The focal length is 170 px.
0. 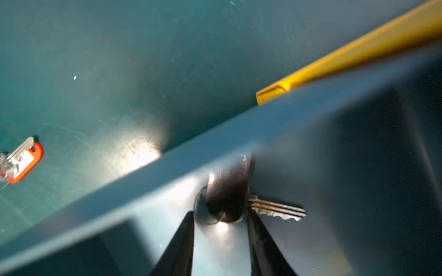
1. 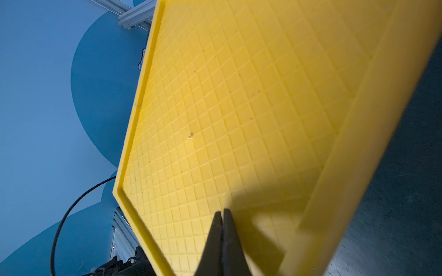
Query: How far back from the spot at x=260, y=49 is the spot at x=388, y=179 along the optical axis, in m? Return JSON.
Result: {"value_m": 0.122}
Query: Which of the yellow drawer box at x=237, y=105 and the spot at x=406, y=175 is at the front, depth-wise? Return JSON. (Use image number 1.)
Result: {"value": "yellow drawer box at x=237, y=105"}
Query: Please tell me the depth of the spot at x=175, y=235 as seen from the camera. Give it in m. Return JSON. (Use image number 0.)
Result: {"value_m": 0.080}
